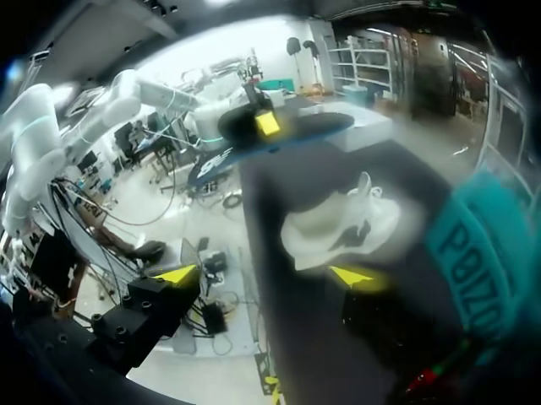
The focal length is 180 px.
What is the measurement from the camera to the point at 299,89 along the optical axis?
4168 millimetres

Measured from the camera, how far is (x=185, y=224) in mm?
1679

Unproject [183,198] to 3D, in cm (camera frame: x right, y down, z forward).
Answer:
(-101.0, -6.0, 204.2)

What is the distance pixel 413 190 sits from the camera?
40.6 centimetres

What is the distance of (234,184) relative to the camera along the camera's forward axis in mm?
1966

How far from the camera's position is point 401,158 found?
0.52 metres

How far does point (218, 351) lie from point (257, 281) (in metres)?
0.78

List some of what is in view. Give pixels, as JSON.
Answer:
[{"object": "white lace-up sneaker", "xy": [337, 227]}]

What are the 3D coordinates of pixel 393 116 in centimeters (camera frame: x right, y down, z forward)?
(238.9, -162.9, 237.9)

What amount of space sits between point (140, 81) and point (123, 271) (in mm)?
811

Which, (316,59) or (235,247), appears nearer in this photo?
(235,247)

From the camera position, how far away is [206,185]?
2.07m

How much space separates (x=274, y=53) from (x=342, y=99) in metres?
2.12

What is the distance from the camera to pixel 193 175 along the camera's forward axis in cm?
24.1

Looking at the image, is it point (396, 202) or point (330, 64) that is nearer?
point (396, 202)

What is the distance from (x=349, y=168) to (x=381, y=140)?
283mm

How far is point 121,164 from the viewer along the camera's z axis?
412.6cm

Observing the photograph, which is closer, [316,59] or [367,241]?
[367,241]
